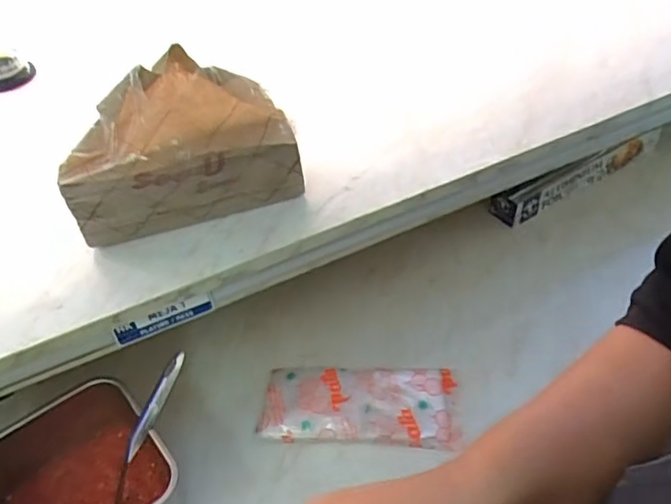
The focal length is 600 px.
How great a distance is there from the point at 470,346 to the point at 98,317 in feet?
1.442

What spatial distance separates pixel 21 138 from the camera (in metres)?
0.793

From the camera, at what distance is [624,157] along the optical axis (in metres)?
0.938

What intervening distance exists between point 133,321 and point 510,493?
1.213 feet

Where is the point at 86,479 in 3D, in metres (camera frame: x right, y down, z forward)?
(-0.247, 0.226, 0.593)

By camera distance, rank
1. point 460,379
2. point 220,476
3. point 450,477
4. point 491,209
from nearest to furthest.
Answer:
point 450,477 < point 220,476 < point 460,379 < point 491,209

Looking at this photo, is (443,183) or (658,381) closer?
(658,381)

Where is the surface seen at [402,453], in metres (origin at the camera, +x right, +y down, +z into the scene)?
(0.072, 0.216, 0.644)

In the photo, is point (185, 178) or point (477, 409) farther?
point (477, 409)

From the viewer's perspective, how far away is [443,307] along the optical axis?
2.604ft

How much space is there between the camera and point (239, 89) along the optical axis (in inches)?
20.73

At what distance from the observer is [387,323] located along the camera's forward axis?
75.8cm

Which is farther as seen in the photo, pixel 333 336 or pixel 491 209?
pixel 491 209

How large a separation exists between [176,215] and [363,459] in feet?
1.060

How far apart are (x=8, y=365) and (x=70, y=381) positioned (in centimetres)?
15.0

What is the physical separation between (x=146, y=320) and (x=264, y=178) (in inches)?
6.79

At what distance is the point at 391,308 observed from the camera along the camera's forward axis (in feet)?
2.527

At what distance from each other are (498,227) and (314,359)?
13.22 inches

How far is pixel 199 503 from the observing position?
603mm

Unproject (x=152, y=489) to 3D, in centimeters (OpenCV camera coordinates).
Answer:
(-17.9, 23.2, 58.5)

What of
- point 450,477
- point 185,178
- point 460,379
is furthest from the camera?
point 460,379

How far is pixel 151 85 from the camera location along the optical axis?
1.696 ft

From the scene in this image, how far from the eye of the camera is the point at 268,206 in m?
0.600
